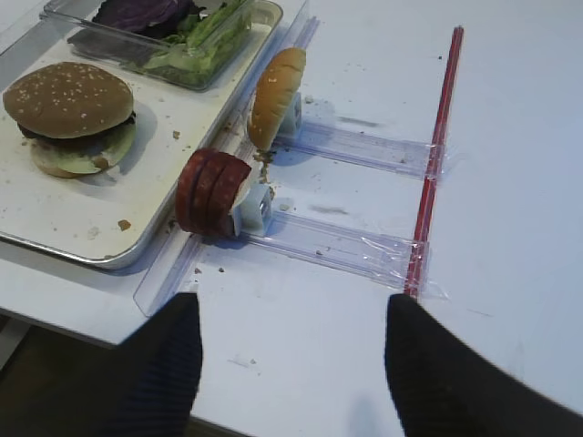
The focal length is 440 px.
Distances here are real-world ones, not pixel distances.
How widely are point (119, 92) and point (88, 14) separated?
20.1cm

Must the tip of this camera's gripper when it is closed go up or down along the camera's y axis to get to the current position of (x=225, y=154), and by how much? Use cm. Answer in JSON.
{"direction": "up", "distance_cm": 7.0}

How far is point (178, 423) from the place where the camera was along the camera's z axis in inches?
2.51

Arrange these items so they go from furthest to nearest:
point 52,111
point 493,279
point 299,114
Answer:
point 299,114 > point 52,111 > point 493,279

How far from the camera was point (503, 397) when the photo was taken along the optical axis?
7.2 centimetres

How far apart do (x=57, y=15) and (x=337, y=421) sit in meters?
0.457

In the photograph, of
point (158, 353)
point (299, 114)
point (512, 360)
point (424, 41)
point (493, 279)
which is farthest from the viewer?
point (424, 41)

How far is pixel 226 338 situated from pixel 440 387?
0.044 metres

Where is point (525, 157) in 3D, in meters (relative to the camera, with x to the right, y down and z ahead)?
(0.205, -0.042, 0.397)

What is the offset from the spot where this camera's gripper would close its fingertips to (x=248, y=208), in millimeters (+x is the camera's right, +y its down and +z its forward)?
(-33, -31, 199)

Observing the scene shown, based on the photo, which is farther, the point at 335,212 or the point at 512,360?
the point at 335,212

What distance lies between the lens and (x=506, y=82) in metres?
0.462

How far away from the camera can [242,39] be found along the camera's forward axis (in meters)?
0.492

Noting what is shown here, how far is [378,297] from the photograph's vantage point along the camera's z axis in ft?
1.038

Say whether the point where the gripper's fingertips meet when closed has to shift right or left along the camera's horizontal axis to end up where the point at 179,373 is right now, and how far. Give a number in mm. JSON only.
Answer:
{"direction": "left", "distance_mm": 20}

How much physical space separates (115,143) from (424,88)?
0.304 metres

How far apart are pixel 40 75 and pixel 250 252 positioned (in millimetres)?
226

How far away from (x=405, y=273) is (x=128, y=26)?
1.217ft

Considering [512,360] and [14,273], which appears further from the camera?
[14,273]

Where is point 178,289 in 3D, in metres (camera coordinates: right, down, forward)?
(-0.083, 0.061, 0.321)

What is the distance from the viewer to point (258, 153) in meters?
0.403

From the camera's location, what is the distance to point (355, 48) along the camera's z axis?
0.501m

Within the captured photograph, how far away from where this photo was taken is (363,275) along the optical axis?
32.7cm

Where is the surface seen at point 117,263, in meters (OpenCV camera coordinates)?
(-0.126, 0.042, 0.319)

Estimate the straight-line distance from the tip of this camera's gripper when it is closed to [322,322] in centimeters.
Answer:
19.3

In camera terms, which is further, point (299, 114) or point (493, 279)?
point (299, 114)

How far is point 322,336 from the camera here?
0.981 ft
